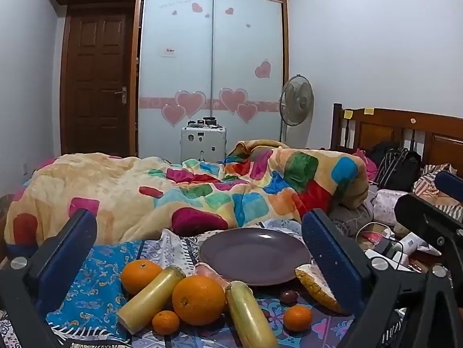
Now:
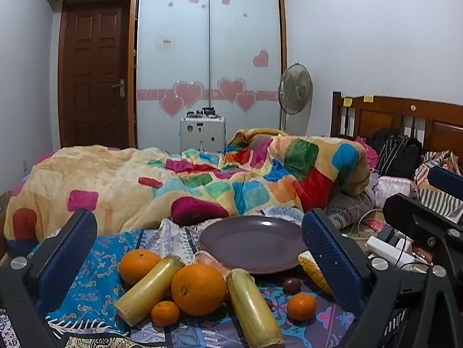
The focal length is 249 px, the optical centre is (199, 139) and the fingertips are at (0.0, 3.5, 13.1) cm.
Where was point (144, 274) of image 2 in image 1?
[145, 284]
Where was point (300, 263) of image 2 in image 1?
[297, 276]
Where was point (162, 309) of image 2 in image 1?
[163, 318]
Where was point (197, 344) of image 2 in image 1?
out of view
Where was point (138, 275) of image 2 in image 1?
[140, 285]
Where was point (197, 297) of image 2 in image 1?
[197, 308]
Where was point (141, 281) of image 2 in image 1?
[142, 291]
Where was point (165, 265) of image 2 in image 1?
[166, 276]
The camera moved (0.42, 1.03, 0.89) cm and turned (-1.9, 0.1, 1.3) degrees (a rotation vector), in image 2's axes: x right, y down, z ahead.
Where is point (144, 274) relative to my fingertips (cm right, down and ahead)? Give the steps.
Same point in image 1: (145, 284)
Lens distortion: too large to triangulate
Depth ≈ 29.2 cm
Right of the camera ≈ -7.5 cm
Down from the camera ≈ 18.1 cm
Offset = (right, down, depth) - fingertips = (-7.5, 18.1, 29.2) - (0.0, 3.5, 13.1) = (-7.5, 14.6, 16.1) cm
If I closed now, would that point be between the fingertips? no
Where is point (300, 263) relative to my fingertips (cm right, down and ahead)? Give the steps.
Same point in image 1: (297, 276)
Lens distortion: too large to triangulate
Depth ≈ 30.4 cm
Right of the camera ≈ 14.5 cm
Down from the camera ≈ 17.8 cm
Offset = (right, down, depth) - fingertips = (14.5, 17.8, 30.4) - (0.0, 3.5, 13.1) = (14.5, 14.3, 17.3) cm
If I closed now, would that point be between the fingertips? no
